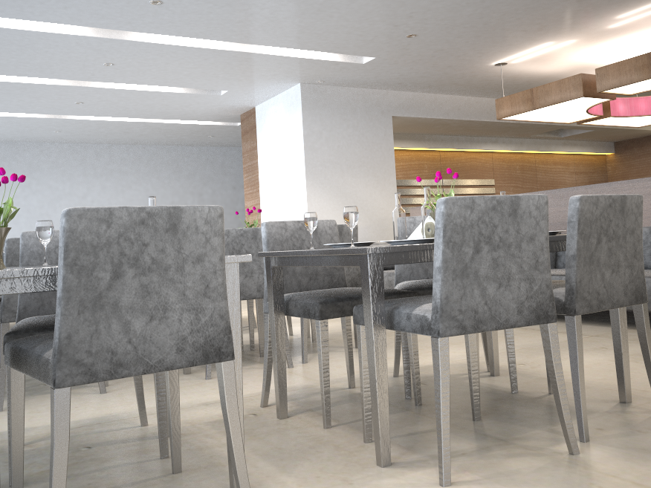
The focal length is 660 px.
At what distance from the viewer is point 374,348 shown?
1927 mm

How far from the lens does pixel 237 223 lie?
1183 centimetres

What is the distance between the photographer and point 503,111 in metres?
7.01

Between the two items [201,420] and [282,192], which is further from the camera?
[282,192]

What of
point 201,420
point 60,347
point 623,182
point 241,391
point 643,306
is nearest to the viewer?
point 60,347

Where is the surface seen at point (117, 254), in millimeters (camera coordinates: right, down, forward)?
(-459, 22, 1450)

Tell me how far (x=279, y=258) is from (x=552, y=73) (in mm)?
6224

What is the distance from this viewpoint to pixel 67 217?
1.38 metres

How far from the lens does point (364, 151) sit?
25.6 ft

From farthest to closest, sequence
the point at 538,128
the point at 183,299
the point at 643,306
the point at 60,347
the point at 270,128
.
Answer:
the point at 538,128 → the point at 270,128 → the point at 643,306 → the point at 183,299 → the point at 60,347

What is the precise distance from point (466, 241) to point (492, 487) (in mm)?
638

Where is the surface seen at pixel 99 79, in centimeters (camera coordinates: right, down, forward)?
(-235, -172, 674)

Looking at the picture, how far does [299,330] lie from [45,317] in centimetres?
306

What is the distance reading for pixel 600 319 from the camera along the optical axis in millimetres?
4739

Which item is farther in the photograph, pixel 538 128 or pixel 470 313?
pixel 538 128

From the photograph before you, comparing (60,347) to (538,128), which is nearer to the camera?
(60,347)

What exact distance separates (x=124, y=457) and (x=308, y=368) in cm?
147

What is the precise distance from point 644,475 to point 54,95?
7.15 metres

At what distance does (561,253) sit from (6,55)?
5115 millimetres

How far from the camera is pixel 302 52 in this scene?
6.39m

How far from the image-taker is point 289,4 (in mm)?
4923

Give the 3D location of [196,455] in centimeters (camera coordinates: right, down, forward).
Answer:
(-41, 67, 215)

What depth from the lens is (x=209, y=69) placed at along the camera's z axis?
6614 millimetres
